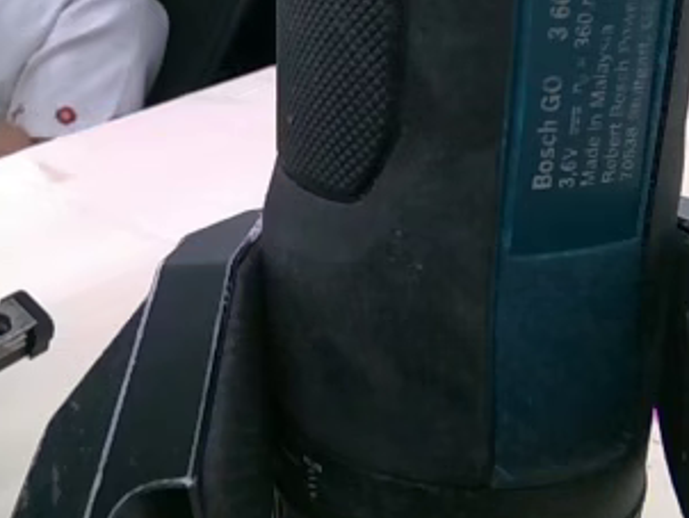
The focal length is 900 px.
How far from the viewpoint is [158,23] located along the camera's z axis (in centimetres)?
99.9

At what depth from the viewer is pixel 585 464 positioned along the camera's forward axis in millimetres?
79

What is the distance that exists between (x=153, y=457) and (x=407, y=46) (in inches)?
1.35

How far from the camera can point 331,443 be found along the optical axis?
0.081 metres

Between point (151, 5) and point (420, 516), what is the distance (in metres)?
0.999

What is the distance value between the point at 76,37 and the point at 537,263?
0.961 metres

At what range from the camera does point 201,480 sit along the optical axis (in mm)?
62

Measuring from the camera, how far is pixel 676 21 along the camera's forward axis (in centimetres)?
6.8

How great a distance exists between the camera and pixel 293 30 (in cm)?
7.1

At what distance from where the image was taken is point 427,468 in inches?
3.08

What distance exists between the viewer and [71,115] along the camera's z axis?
3.062 feet

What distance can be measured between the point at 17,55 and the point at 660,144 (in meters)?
1.016

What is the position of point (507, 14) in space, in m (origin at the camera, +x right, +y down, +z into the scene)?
(0.012, -0.018, 0.063)

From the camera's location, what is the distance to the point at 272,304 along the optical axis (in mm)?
81

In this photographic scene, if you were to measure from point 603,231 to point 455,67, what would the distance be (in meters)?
0.019

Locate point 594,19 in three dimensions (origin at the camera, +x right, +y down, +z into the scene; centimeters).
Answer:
(1.9, -1.8, 6.5)

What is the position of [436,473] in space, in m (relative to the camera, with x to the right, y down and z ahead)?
(0.008, 0.018, 0.078)
